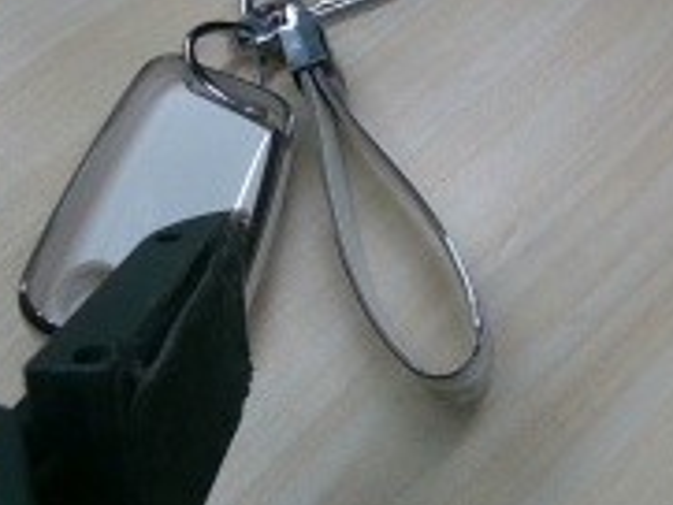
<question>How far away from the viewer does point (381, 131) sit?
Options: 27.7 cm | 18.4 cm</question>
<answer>18.4 cm</answer>
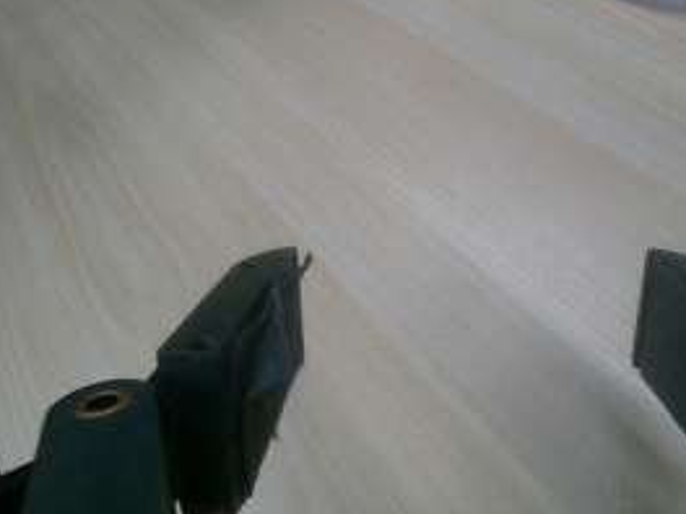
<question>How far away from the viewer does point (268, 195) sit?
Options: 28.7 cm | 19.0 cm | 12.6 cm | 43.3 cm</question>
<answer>19.0 cm</answer>
